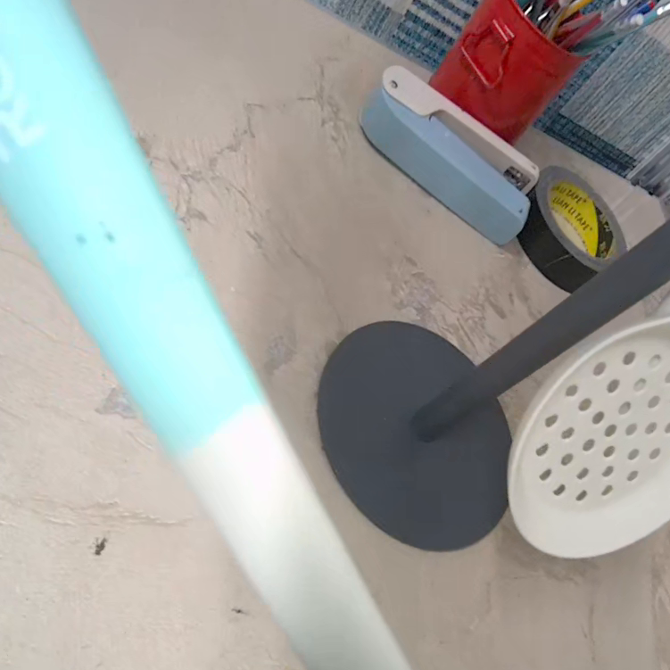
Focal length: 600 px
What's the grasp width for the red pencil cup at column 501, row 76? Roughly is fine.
About 85 mm
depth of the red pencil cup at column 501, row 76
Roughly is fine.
About 456 mm
